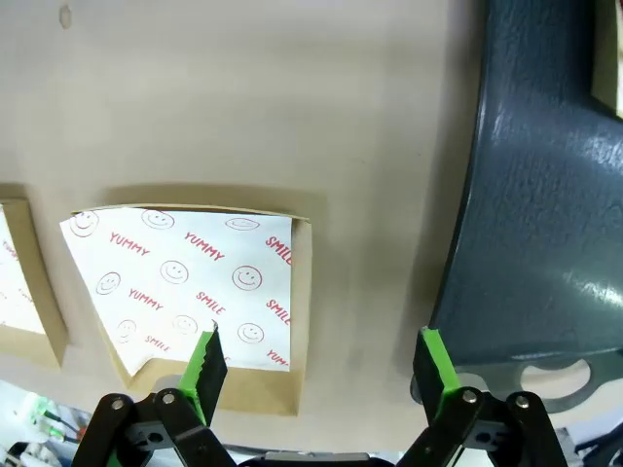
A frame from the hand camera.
[request] How much distance separates the camera from the empty lined box at (186, 282)?
1. 116 mm
2. 206 mm
3. 364 mm
[reply] 2. 206 mm
[request] Tell me how far into the scene the point at (458, 241) sits, measured from the camera.
1. 171 mm
2. 107 mm
3. 273 mm
[reply] 1. 171 mm
[request] In this picture, how far from the camera is the point at (505, 168)?
1. 99 mm
2. 170 mm
[reply] 2. 170 mm
[request] What is the depth value of the point at (56, 206)?
1. 374 mm
2. 187 mm
[reply] 2. 187 mm
[request] Determine the distance from the point at (505, 168) to the empty lined box at (186, 282).
1. 136 mm
2. 284 mm
3. 196 mm
[reply] 3. 196 mm
[request] Say which is nearer to the lens: the point at (586, 153) or the point at (309, 441).
1. the point at (309, 441)
2. the point at (586, 153)
[reply] 2. the point at (586, 153)
[request] Of the point at (336, 52) and the point at (276, 235), which sits deeper in the scene?
1. the point at (336, 52)
2. the point at (276, 235)
[reply] 2. the point at (276, 235)
